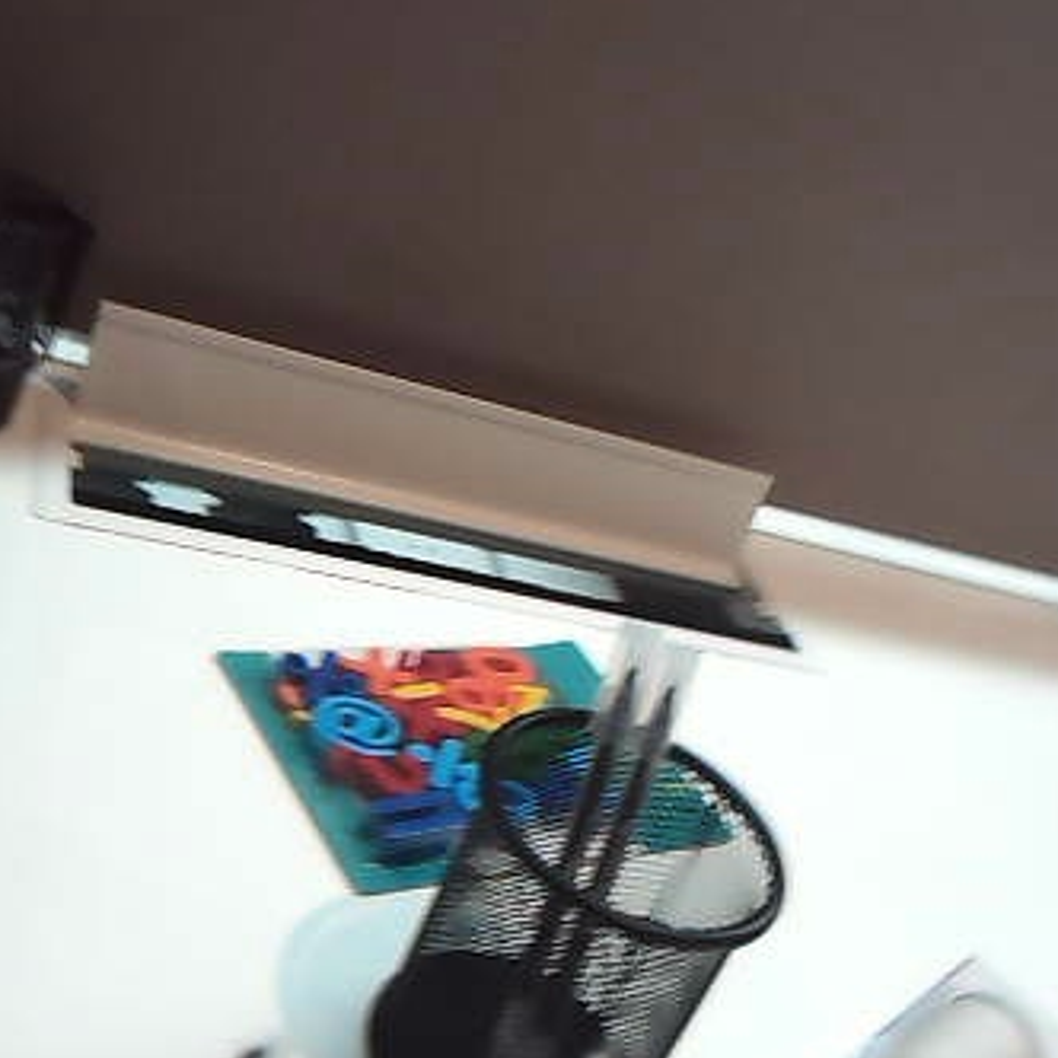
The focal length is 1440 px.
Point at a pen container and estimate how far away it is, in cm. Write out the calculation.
Position in the image: (587, 916)
Edge pixels: (438, 899), (692, 1010)
Span in the image = √((692 − 438)² + (1010 − 899)²) = 277 px
True span ≈ 7.3 cm
Distance = focal length × true span ÷ span in the image = 1440 × 7.3 ÷ 277 = 37.9 cm
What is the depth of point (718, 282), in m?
0.771
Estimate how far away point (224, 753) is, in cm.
50.0
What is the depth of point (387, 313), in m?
0.729
